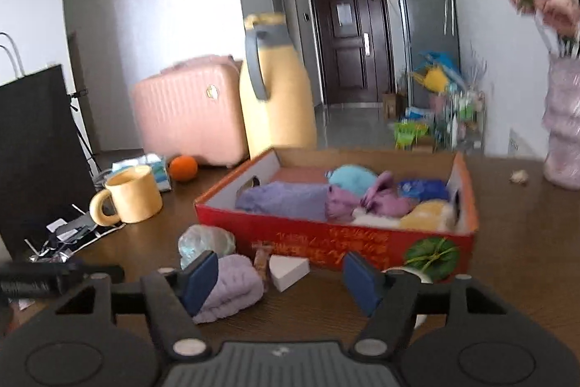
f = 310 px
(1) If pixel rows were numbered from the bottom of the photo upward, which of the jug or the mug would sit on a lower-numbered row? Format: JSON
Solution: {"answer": "the mug"}
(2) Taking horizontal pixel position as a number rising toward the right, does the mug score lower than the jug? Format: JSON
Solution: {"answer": "yes"}
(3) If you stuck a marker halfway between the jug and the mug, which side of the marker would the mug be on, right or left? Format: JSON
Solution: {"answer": "left"}
